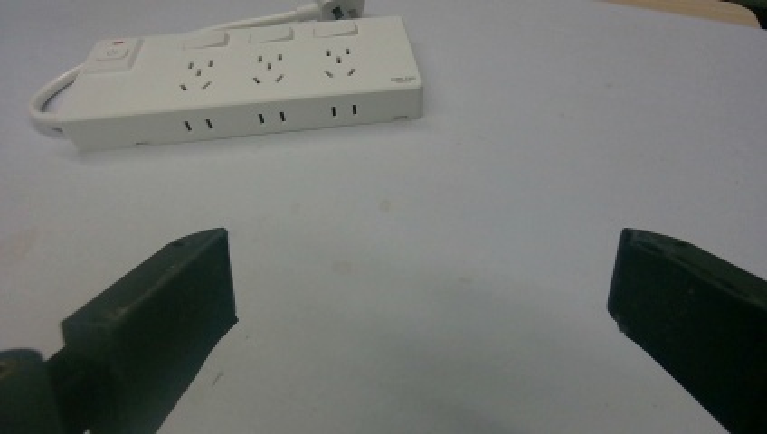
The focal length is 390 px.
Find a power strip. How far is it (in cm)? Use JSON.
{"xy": [299, 76], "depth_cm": 24.0}
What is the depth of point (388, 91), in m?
0.234
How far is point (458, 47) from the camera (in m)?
0.301
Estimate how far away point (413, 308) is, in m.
0.175
